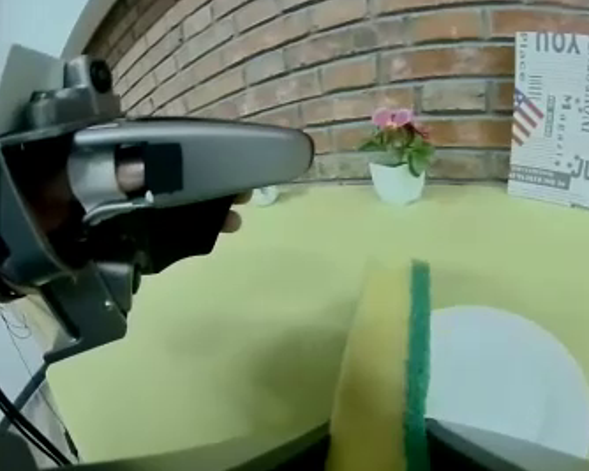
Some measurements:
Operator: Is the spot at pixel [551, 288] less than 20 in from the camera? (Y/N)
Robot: Y
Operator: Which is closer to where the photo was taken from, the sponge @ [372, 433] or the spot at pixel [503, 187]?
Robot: sponge @ [372, 433]
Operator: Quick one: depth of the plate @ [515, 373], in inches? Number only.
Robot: 4.7
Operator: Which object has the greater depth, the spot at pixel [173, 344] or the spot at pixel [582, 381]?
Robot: spot at pixel [173, 344]
